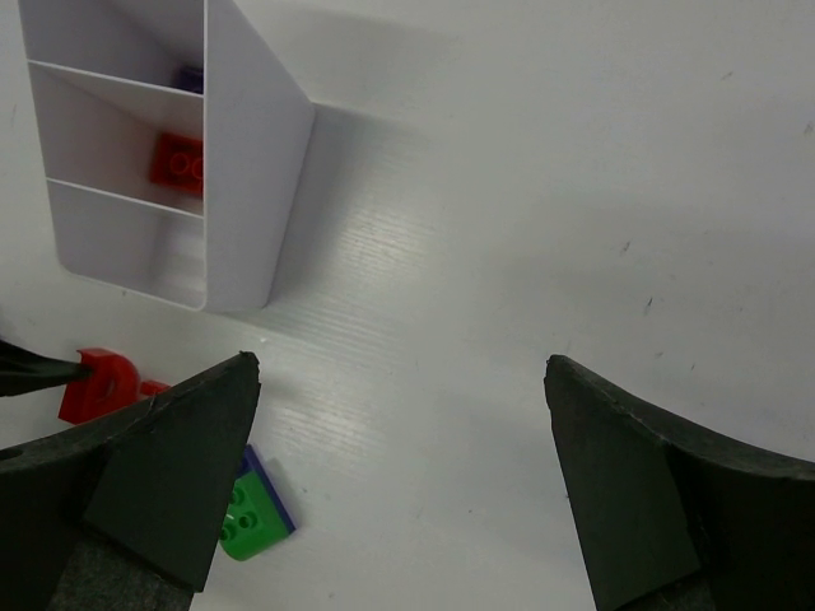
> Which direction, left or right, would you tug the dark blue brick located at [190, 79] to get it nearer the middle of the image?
right
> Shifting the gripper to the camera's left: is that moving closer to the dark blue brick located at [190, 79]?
yes
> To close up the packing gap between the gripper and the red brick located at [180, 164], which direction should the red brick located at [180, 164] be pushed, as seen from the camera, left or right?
right
